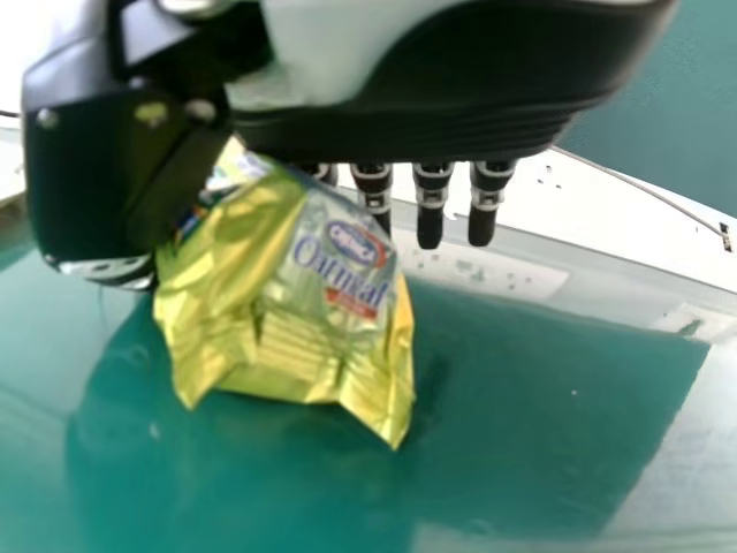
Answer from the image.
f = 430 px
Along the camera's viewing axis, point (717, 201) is 54.5 centimetres out.
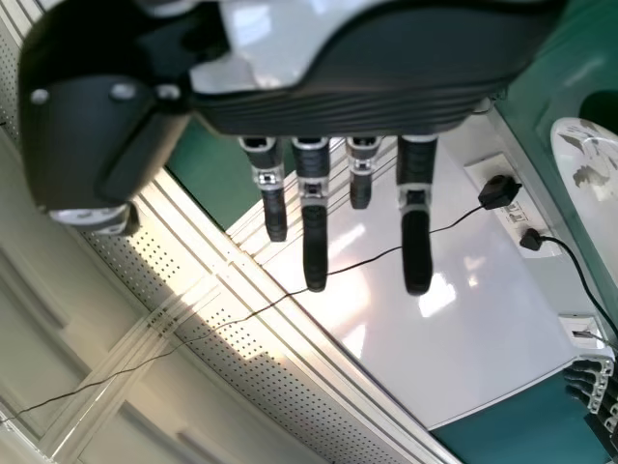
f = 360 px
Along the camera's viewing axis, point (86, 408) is 62.8 centimetres out.
